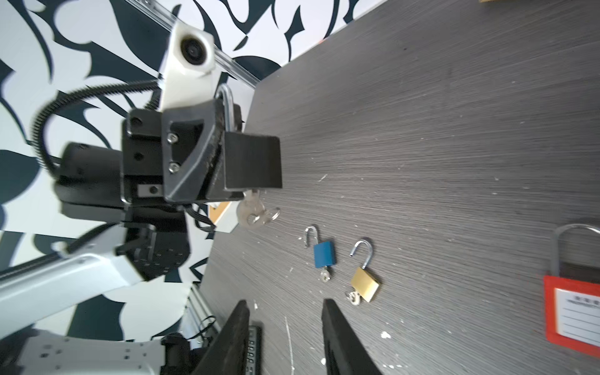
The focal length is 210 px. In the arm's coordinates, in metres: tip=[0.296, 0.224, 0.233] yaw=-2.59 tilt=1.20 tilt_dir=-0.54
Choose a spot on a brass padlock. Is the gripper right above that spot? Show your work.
Brass padlock: pixel (365, 285)
Spot straight below the gripper: (445, 310)
Gap right in the image ≈ -0.079 m
Gap up in the image ≈ 0.028 m
Image right, in the arm's axes = (cos(yaw), sin(yaw)) = (cos(-2.59), sin(-2.59)) = (-0.852, -0.524)
Image up, in the arm's axes = (-sin(yaw), cos(yaw)) = (0.524, -0.852)
Move = gap right × image right + gap up × image up = -0.079 × (-0.852, -0.524) + 0.028 × (0.524, -0.852) = (0.082, 0.018) m
New position = tip + move = (0.296, 0.224) + (0.082, 0.018) = (0.378, 0.242) m
Length of the move = √(0.082² + 0.018²) = 0.084 m
Lined up (within 0.02 m)? 0.084 ≥ 0.02, so no
